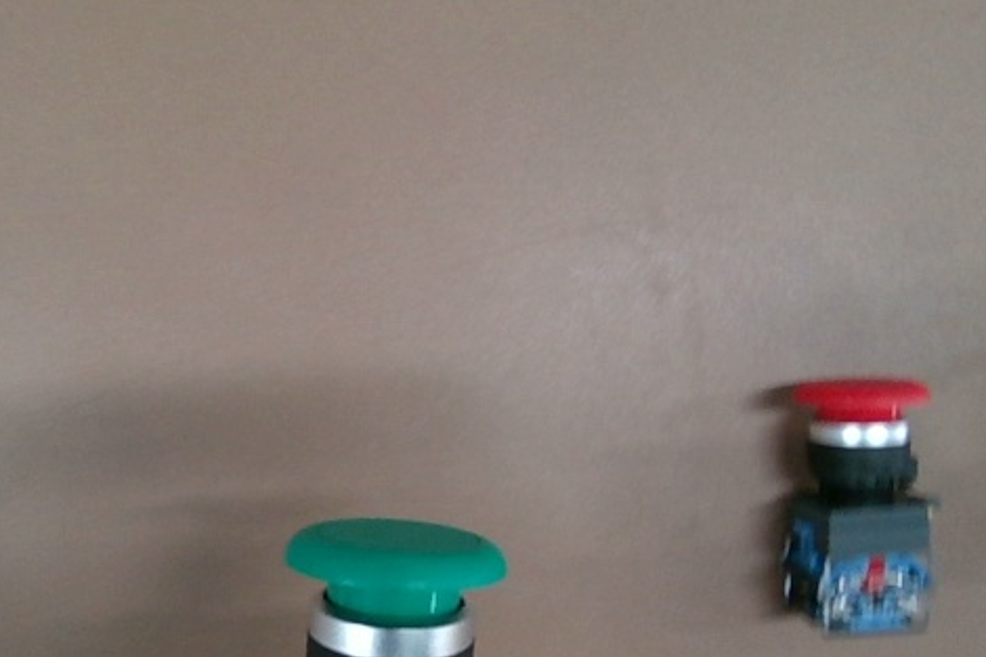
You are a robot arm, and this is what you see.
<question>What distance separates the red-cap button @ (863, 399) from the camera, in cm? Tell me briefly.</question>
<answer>About 23.9 centimetres.</answer>
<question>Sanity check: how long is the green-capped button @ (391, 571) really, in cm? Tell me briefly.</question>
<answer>It comes to about 3.5 centimetres.</answer>
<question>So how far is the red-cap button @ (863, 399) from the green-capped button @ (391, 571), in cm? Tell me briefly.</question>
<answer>Around 17.2 centimetres.</answer>
